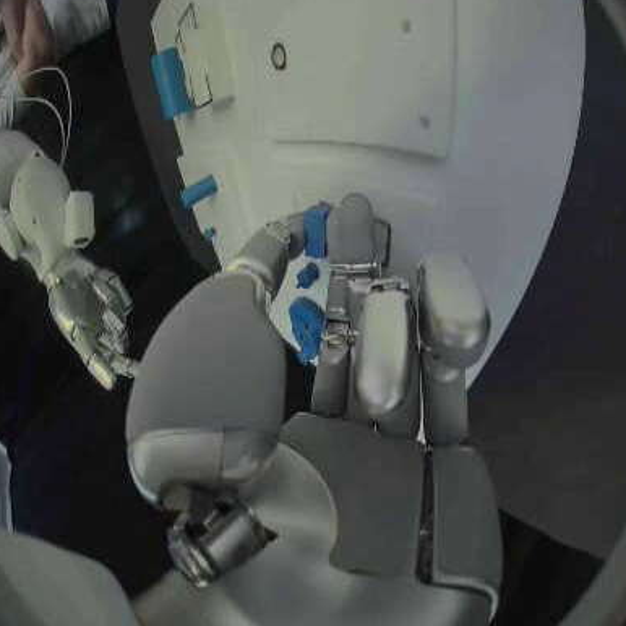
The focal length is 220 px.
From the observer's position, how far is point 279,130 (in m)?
0.110

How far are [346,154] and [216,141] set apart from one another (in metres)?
0.135

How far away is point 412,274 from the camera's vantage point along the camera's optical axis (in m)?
0.106

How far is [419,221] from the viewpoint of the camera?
9.0cm

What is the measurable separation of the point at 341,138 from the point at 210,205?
0.624 ft

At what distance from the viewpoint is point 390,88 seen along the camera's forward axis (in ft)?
0.210

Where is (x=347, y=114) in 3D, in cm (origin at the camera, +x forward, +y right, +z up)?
(8.1, 1.6, 7.1)

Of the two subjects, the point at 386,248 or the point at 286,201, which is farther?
the point at 286,201

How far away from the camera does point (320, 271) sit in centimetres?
16.1

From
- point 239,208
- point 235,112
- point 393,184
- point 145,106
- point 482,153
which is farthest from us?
point 145,106

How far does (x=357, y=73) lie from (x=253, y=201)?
12.0cm

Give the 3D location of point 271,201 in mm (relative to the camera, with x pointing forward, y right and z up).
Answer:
(151, -31, 66)

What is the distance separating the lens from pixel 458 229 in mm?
80

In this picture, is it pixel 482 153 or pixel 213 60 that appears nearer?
pixel 482 153

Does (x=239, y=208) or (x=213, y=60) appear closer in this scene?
(x=213, y=60)

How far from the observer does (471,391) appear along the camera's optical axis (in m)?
0.122

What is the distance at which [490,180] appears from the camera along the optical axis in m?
0.061

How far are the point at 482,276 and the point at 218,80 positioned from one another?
0.619 ft

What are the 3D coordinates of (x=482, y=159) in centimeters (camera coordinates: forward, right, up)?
(6.0, 6.6, 4.5)

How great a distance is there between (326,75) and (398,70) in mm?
34

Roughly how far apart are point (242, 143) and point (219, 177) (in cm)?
5.6

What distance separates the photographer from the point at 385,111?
71 mm

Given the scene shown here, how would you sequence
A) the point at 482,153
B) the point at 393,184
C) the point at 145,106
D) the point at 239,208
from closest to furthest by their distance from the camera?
the point at 482,153 → the point at 393,184 → the point at 239,208 → the point at 145,106
